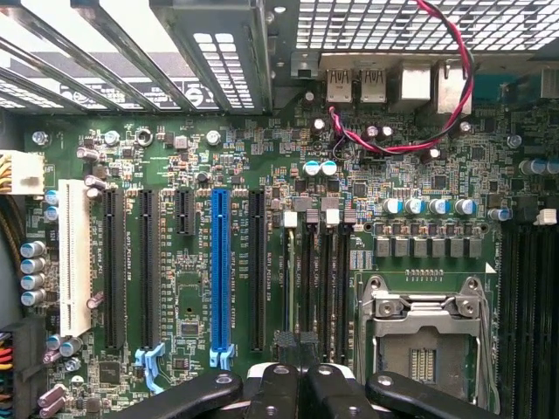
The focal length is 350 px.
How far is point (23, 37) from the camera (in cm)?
10.8
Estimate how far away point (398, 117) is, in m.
0.194
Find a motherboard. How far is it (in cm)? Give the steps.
Pixel: (220, 237)
Edge pixels: (44, 261), (500, 253)
Size in the image = √((500 − 44)² + (261 − 253)²) = 456 px
Actual size ≈ 26.4 cm
Depth = focal length × actual size / size in the image = 350 × 26.4 / 456 = 20.3 cm
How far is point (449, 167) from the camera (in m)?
0.195
